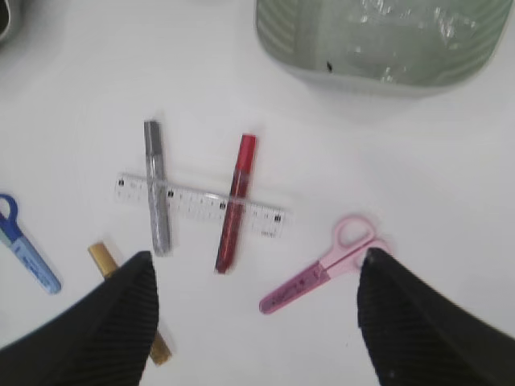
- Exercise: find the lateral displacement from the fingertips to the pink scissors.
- Best guess: 0.08 metres right.
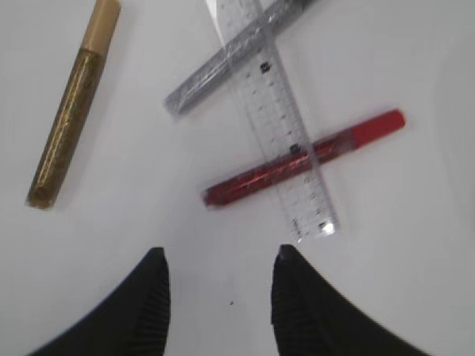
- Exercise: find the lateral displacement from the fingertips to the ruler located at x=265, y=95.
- Best guess: 0.03 metres right.
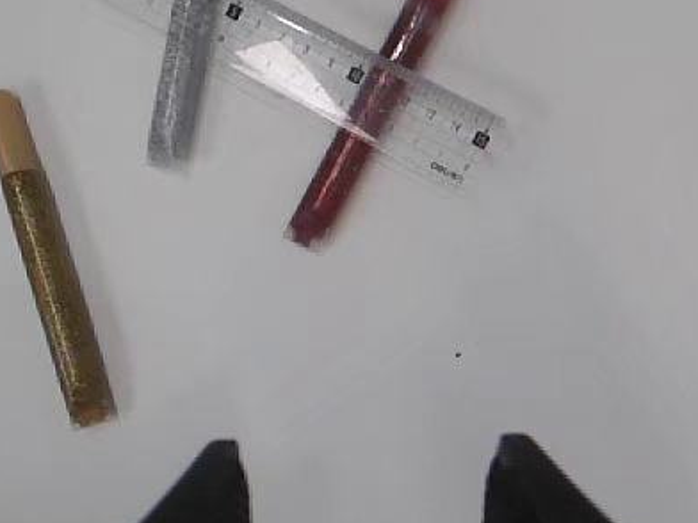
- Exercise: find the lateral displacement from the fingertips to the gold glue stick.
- Best guess: 0.12 metres left.
